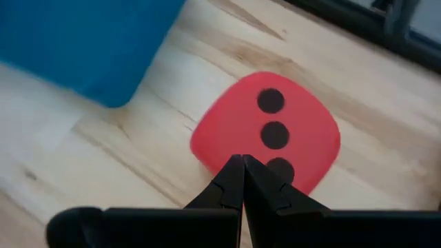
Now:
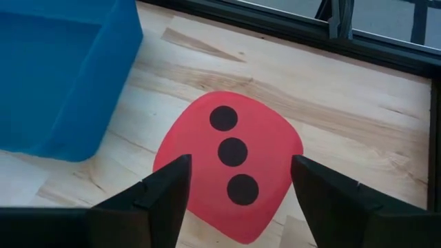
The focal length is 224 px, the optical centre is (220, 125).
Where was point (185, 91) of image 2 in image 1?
[221, 59]
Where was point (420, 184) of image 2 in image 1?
[436, 198]
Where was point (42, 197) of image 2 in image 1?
[77, 135]
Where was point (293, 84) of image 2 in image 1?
[332, 73]
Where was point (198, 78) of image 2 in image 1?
[236, 49]
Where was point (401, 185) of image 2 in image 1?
[415, 194]
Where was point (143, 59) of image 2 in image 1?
[184, 18]
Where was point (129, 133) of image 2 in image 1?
[161, 90]
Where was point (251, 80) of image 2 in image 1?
[290, 61]
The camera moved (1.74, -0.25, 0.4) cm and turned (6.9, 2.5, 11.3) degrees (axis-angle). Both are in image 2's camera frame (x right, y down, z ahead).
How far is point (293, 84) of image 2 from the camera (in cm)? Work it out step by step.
Same point in image 1: (332, 73)
Lens distortion: small
Corrected for the turn = (332, 73) rotated by (-6.9, -2.5, -11.3) degrees = (308, 82)
Shift in x = 308 - 293 = 15 px
Pixels from centre = 308 - 220 = 88 px
Depth = (focal length · move right - pixels from centre · move ahead) / shift = (224 · 1.74 - 88 · 0.4) / 15 = (389.76 - 35.2) / 15 = 354.56 / 15 = 23.6 cm
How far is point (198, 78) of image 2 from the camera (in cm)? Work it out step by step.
Same point in image 1: (236, 49)
Lens distortion: small
Corrected for the turn = (236, 49) rotated by (-6.9, -2.5, -11.3) degrees = (214, 77)
Shift in x = 214 - 198 = 16 px
Pixels from centre = 214 - 220 = -6 px
Depth = (focal length · move right - pixels from centre · move ahead) / shift = (224 · 1.74 - (-6) · 0.4) / 16 = (389.76 - (-2.4)) / 16 = 392.16 / 16 = 24.5 cm
